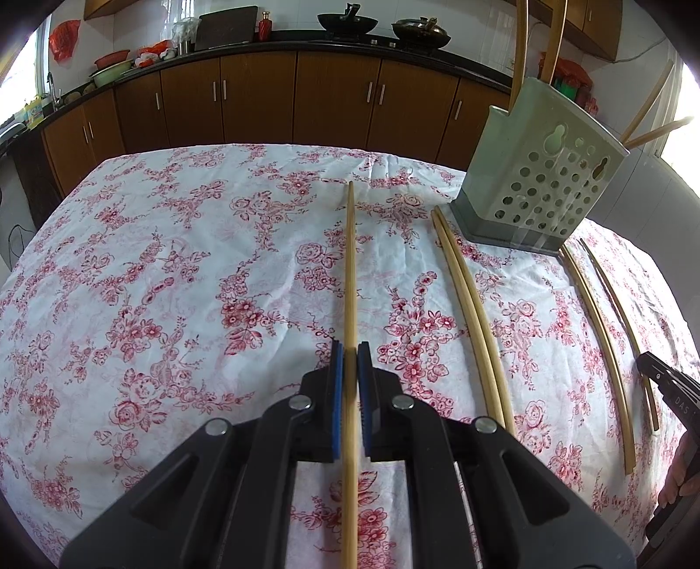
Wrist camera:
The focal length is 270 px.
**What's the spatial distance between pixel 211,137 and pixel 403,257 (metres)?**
1.457 metres

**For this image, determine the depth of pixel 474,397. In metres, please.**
0.122 metres

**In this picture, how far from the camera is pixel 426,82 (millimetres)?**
944 millimetres

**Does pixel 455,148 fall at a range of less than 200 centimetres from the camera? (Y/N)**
Y

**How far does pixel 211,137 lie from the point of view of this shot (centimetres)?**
114.4 centimetres

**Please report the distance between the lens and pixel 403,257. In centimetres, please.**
18.0 centimetres

